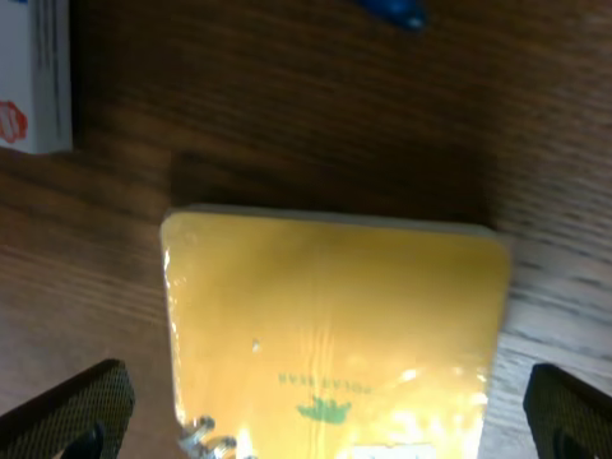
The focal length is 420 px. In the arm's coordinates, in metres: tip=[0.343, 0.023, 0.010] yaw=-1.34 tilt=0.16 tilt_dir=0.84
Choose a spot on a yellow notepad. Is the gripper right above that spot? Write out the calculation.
Yellow notepad: pixel (335, 307)
Spot straight below the gripper: (332, 359)
Gap right in the image ≈ 0.000 m
Gap up in the image ≈ 0.014 m
Image right, in the arm's axes = (cos(yaw), sin(yaw)) = (cos(-1.34), sin(-1.34)) = (0.229, -0.973)
Image up, in the arm's axes = (-sin(yaw), cos(yaw)) = (0.973, 0.229)
Move = gap right × image right + gap up × image up = 0.000 × (0.229, -0.973) + 0.014 × (0.973, 0.229) = (0.014, 0.003) m
Goal = tip + move = (0.343, 0.023) + (0.014, 0.003) = (0.357, 0.026) m
Length of the move = √(0.014² + 0.003²) = 0.014 m
Lined up (within 0.02 m)? 0.014 < 0.02, so yes
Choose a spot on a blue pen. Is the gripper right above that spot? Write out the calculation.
Blue pen: pixel (406, 19)
Spot straight below the gripper: (332, 359)
Gap right in the image ≈ 0.014 m
Gap up in the image ≈ 0.077 m
Image right, in the arm's axes = (cos(yaw), sin(yaw)) = (cos(-1.34), sin(-1.34)) = (0.229, -0.973)
Image up, in the arm's axes = (-sin(yaw), cos(yaw)) = (0.973, 0.229)
Move = gap right × image right + gap up × image up = 0.014 × (0.229, -0.973) + 0.077 × (0.973, 0.229) = (0.078, 0.004) m
Goal = tip + move = (0.343, 0.023) + (0.078, 0.004) = (0.421, 0.027) m
Length of the move = √(0.078² + 0.004²) = 0.078 m
Lined up (within 0.02 m)? 0.078 ≥ 0.02, so no
